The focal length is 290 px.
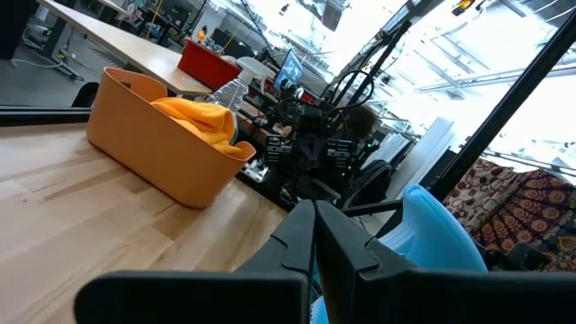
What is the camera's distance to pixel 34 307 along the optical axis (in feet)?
0.754

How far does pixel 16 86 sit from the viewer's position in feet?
7.303

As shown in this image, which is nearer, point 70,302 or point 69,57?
point 70,302

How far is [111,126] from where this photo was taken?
458 millimetres

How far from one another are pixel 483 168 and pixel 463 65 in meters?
1.659

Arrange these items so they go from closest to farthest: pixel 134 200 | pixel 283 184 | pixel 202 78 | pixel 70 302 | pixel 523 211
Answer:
1. pixel 70 302
2. pixel 134 200
3. pixel 283 184
4. pixel 202 78
5. pixel 523 211

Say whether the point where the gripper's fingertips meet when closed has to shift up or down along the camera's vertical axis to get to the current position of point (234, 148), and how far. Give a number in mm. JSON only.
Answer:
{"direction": "up", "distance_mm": 50}

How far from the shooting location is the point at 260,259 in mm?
63

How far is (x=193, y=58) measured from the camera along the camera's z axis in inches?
78.48

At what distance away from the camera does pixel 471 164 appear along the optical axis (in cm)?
74.3

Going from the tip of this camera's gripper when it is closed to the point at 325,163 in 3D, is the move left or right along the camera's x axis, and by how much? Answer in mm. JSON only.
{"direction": "right", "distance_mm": 66}

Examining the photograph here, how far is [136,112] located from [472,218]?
3.474m

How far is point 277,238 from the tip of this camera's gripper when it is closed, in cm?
3.8

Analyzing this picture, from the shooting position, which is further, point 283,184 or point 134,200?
point 283,184

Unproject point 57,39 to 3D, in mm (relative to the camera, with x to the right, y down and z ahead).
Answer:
(-2443, -1314, 3025)

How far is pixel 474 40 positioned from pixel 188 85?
146.86 inches

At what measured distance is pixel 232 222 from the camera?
1.790 feet

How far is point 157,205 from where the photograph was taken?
44.7 cm

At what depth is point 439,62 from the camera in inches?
174.98

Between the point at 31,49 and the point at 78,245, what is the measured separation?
366.9 centimetres

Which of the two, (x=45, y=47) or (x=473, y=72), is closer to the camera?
(x=45, y=47)

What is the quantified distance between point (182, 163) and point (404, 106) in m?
5.303

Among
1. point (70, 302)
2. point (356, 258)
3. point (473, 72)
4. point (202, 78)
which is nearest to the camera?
point (356, 258)

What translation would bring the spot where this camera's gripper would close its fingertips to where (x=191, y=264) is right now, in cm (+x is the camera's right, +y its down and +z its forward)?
(-14.0, 11.2, 27.2)

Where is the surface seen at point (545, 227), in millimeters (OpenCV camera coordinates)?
(2099, 516, 2363)

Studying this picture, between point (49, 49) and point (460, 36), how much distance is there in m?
4.827

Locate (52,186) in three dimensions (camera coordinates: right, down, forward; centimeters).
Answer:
(-28.9, 2.7, 35.1)
